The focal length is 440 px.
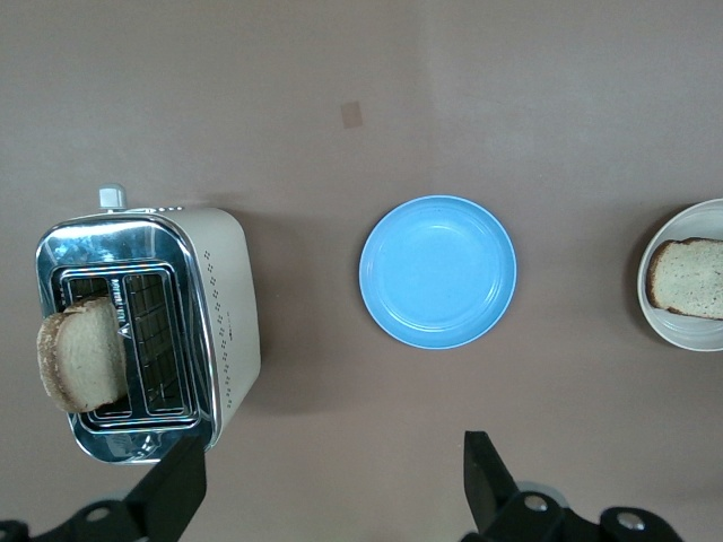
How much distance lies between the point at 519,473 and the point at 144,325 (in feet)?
1.77

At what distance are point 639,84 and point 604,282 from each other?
0.25m

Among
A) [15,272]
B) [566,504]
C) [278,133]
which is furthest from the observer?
[566,504]

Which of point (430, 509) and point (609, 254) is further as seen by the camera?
point (430, 509)

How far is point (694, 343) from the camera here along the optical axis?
0.57m

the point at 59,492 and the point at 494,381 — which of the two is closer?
the point at 494,381

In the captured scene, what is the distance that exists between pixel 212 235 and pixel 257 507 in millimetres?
435

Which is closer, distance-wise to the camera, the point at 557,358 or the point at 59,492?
the point at 557,358

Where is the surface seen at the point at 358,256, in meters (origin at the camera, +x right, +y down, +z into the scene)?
(-0.008, -0.025, 0.575)

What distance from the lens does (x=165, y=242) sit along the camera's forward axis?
0.39 m

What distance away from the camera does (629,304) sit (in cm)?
58.0

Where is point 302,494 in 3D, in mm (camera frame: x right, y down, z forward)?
(-93, 323, 644)

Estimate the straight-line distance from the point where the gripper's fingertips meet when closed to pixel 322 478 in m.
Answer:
0.53

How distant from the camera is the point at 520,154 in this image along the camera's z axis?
548mm

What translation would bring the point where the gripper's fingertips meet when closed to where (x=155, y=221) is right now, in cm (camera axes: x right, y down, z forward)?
(-17.7, -11.0, 22.4)

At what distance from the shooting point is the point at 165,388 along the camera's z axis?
0.44 m

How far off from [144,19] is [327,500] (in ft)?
2.26

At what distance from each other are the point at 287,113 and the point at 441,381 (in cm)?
40.7

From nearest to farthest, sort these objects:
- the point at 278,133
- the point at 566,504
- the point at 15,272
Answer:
the point at 278,133 < the point at 15,272 < the point at 566,504

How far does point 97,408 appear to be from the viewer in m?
0.41

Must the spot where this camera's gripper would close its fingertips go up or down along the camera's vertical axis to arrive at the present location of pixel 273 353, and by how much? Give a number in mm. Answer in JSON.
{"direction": "down", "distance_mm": 45}

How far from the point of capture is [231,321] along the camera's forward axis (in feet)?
1.54

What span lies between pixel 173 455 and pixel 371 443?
53.1cm

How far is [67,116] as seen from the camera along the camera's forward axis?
1.798 ft

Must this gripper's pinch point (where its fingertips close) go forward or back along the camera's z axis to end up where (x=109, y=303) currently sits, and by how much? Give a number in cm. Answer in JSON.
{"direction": "forward", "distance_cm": 25.5}

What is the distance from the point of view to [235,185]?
0.56 m

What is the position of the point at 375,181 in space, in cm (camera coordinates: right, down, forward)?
(1.3, -12.0, 55.7)
